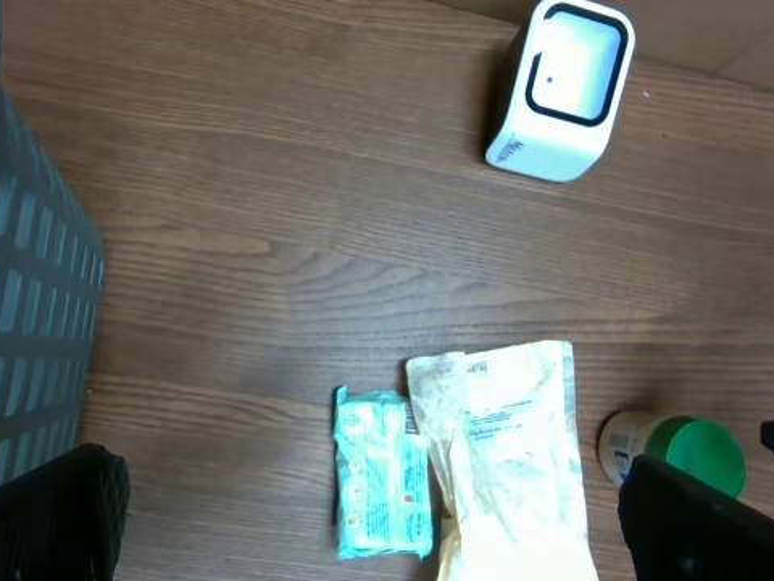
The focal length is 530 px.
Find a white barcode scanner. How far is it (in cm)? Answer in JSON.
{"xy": [570, 54], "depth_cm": 41.4}
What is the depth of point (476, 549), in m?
0.375
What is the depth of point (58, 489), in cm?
7.9
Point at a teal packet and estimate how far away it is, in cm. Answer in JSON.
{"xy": [384, 523], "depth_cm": 38.4}
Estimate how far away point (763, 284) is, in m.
0.505
